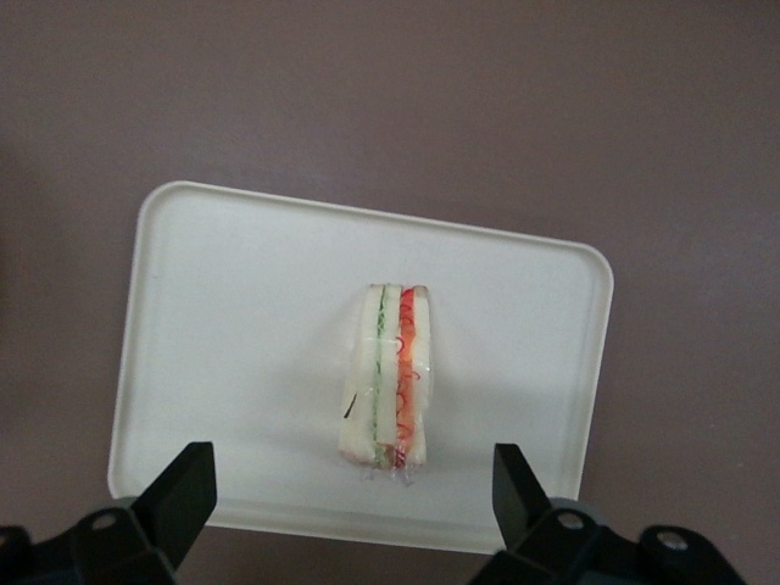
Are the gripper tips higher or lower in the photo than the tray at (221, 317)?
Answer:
Lower.
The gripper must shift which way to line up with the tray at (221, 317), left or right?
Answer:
Left.
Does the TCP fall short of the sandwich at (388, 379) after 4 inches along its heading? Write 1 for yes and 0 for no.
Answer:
1
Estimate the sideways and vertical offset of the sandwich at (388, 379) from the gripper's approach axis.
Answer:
Right 0.4 inches, down 1.1 inches.
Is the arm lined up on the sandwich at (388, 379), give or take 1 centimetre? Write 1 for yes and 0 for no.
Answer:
0
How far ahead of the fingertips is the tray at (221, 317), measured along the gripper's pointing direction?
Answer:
8.4 inches.
